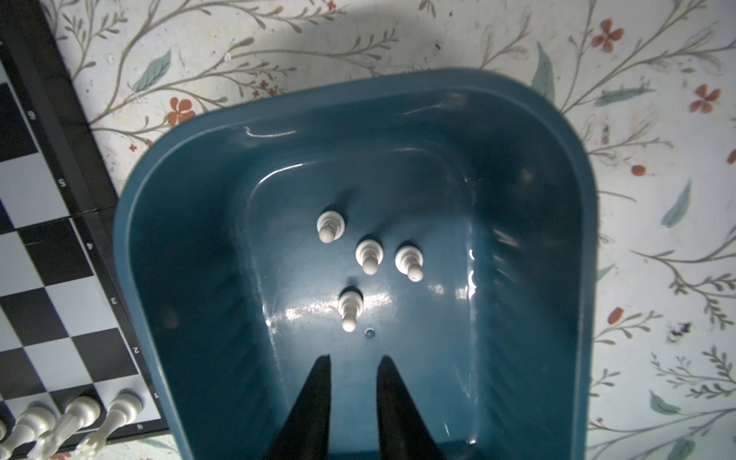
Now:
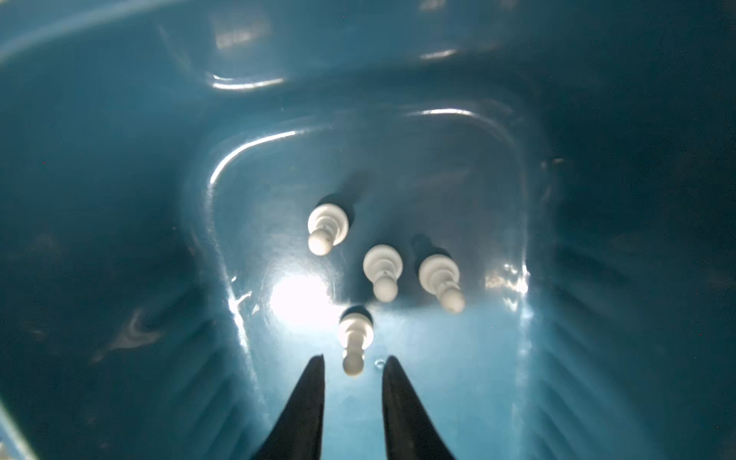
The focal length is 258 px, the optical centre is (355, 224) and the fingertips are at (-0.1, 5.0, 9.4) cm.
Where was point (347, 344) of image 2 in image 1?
[344, 313]
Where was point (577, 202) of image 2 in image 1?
[492, 205]
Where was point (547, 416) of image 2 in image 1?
[496, 370]
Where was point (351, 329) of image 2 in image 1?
[347, 301]
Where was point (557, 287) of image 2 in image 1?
[490, 267]
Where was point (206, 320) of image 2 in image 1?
[239, 299]
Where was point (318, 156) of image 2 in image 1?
[323, 178]
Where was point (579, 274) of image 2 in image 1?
[501, 256]
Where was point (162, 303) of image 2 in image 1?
[209, 287]
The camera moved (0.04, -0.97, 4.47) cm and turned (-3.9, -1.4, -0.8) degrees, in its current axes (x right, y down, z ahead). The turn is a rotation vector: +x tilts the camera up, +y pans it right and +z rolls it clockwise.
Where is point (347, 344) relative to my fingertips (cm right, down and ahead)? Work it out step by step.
In image 1: (344, 313)
Lens distortion: small
With the camera's turn undone = (344, 313) rotated by (3.9, 1.4, 0.8) degrees = (349, 294)
Disparity in y = 294 − 344 = -50 px
Pixels from centre = 294 − 224 = 70 px
Depth = (focal length × move down − pixels from centre × move ahead) / disparity = (258 × (-0.97) − 70 × 4.47) / (-50) = (-250.26 − 312.9) / (-50) = -563.16 / (-50) = 11.3 cm
Right of the camera ≈ -0.3 cm
Down from the camera ≈ 4.9 cm
From the fingertips = (right, down, depth) − fingertips = (-0.3, 4.9, 11.3) − (-0.1, 5.0, 9.4) = (-0.2, -0.1, 1.9) cm
Between the fingers? no
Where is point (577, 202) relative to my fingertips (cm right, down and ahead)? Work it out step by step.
In image 1: (492, 205)
Lens distortion: small
With the camera's turn undone = (492, 205) rotated by (3.9, 1.4, 0.8) degrees = (502, 189)
Disparity in x = 502 − 577 = -75 px
Pixels from centre = 502 − 355 = 147 px
Depth = (focal length × move right − pixels from centre × move ahead) / disparity = (258 × 0.04 − 147 × 4.47) / (-75) = (10.32 − 657.09) / (-75) = -646.77 / (-75) = 8.6 cm
Right of the camera = (x − centre x) × depth / focal length = (577 − 355) × 8.6 / 258 = 7.4 cm
Down from the camera = (y − centre y) × depth / focal length = (202 − 224) × 8.6 / 258 = -0.7 cm
From the fingertips = (right, down, depth) − fingertips = (7.4, -0.7, 8.6) − (-0.1, 5.0, 9.4) = (7.5, -5.7, -0.8) cm
Between the fingers? no
